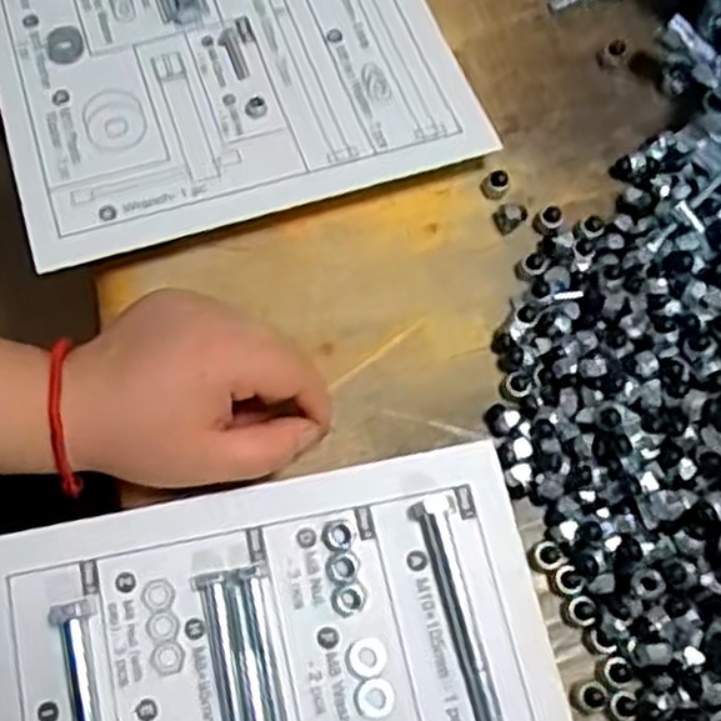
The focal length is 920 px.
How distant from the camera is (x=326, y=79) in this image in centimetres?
49.0

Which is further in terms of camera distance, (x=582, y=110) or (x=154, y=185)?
(x=582, y=110)

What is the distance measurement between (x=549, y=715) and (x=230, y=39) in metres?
0.366

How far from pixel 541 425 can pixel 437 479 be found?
54mm

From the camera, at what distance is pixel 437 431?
0.446m

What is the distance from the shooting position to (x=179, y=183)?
453mm

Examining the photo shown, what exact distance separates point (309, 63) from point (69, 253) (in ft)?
0.564

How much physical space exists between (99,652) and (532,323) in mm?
253

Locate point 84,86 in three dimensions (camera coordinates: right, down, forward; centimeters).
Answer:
(-14.7, -14.7, 47.0)

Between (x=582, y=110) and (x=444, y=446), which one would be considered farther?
(x=582, y=110)

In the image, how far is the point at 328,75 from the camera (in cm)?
49.1

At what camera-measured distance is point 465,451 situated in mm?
440

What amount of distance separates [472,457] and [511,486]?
0.070ft

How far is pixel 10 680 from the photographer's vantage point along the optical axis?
1.286 feet

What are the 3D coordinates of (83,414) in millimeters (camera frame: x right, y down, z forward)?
(-117, 23, 378)

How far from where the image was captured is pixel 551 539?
1.423ft

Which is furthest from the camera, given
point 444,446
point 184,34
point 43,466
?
point 184,34

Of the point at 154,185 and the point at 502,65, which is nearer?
the point at 154,185

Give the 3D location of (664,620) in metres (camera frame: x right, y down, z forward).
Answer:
(0.124, 0.107, 0.415)

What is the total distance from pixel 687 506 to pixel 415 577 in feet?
0.391

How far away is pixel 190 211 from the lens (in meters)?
0.447

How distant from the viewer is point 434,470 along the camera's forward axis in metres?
0.437

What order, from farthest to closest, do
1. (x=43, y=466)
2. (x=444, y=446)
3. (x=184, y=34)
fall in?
(x=184, y=34)
(x=444, y=446)
(x=43, y=466)
